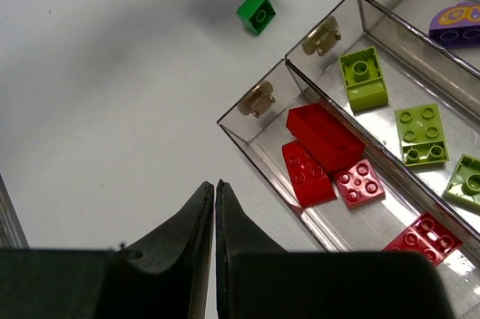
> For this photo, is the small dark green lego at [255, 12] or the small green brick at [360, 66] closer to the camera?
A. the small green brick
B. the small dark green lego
A
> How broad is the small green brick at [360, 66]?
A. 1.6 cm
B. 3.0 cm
B
